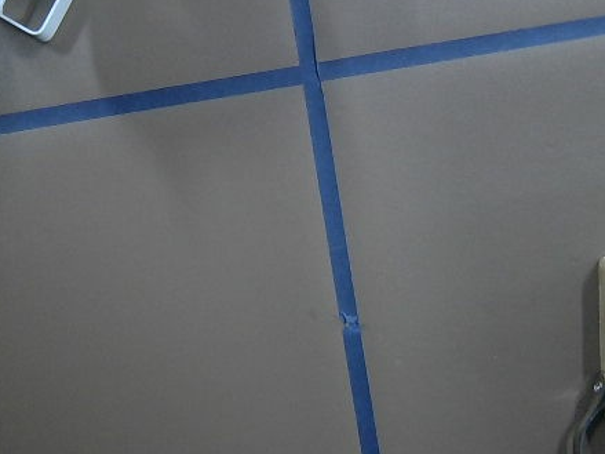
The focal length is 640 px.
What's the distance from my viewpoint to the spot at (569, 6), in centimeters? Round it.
About 35 cm from the camera.
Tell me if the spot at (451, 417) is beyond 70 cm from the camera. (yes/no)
No
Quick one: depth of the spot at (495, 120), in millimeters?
Maybe 351 mm.
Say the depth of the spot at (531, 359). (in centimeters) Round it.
36 cm from the camera.
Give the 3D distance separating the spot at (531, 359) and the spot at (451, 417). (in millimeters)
The distance is about 54 mm.
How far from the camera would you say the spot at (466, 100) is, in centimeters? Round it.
It's about 35 cm away.
